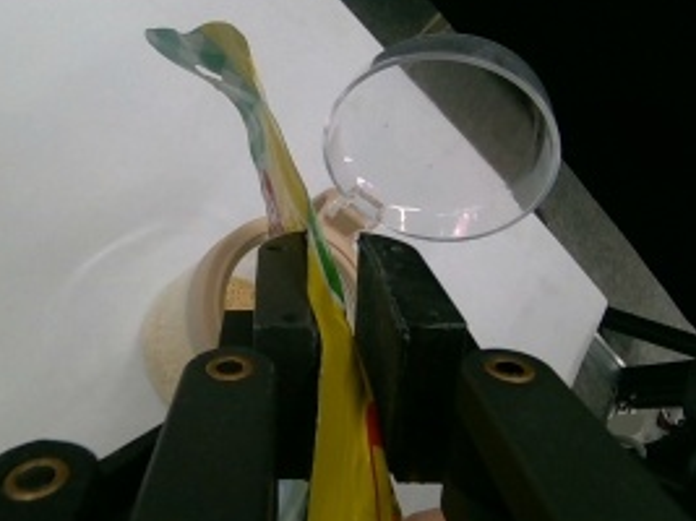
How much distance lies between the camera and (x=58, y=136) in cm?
27.5

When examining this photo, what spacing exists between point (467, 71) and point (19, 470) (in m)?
0.170

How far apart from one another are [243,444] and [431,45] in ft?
0.496

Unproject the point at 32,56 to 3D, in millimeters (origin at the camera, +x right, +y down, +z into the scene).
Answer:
(-165, -107, 279)

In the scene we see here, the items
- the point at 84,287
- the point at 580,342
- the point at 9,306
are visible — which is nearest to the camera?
the point at 9,306

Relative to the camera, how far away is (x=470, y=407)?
0.243 feet

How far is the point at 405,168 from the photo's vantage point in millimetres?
221

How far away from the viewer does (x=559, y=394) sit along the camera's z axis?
73mm

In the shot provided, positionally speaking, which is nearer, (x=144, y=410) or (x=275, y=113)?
(x=144, y=410)

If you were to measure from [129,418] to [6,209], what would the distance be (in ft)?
0.382

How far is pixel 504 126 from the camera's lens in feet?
0.648

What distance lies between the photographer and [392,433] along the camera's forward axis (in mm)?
85

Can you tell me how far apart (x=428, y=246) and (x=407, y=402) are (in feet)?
1.030

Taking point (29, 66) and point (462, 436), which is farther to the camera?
point (29, 66)

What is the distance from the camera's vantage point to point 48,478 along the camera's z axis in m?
0.057

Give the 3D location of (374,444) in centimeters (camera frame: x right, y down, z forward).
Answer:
(0.4, 2.9, 8.8)

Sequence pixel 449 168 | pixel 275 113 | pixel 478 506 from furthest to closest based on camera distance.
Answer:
pixel 275 113 > pixel 449 168 > pixel 478 506

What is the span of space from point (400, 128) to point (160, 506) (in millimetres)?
177

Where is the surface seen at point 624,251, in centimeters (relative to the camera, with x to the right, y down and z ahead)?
(72.3, -2.2, 159.6)

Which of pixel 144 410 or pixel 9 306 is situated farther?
pixel 144 410

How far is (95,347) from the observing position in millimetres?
259

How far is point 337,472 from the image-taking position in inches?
3.29

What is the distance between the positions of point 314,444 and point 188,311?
0.135 meters
